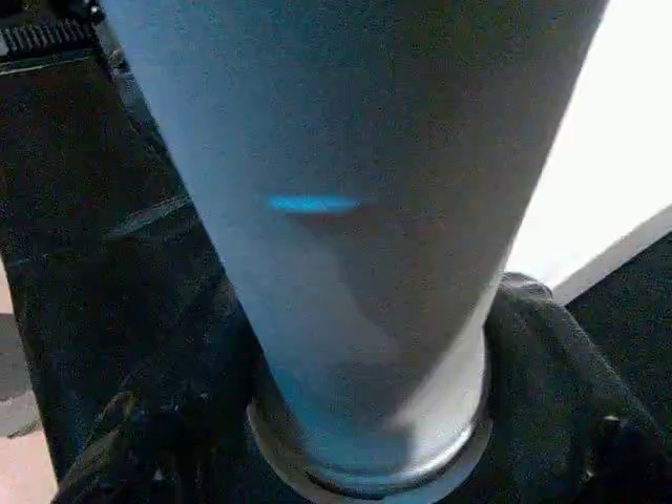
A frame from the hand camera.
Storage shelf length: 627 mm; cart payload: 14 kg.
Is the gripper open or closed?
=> It isn't clear from this photo whether the gripper is open or closed.
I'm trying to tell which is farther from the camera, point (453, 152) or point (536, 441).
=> point (536, 441)
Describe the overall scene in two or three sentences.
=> A large pale grey cylinder fills the middle of the view, with a bright blue streak of light on its surface and a rim around its lower end. Dark, shadowy surfaces lie on both sides of it. A bright white area is at the upper right.
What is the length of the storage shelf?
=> The storage shelf is 627 mm long.
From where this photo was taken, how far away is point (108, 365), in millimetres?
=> 138
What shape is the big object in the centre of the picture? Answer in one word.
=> Cylinder
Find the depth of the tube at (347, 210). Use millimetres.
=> 47
